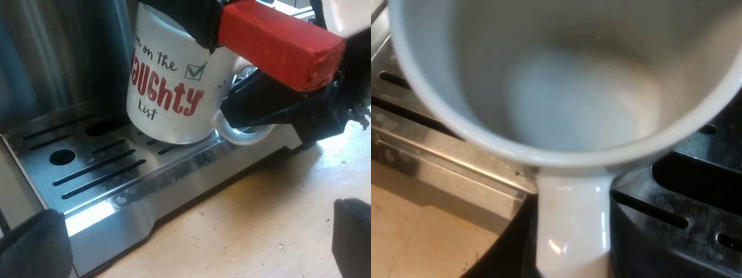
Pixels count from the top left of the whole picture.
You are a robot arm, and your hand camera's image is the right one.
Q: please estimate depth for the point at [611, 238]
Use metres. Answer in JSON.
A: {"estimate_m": 0.085}
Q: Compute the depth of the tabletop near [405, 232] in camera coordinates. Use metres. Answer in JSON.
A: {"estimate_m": 0.222}
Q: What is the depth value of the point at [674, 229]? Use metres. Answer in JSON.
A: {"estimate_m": 0.157}
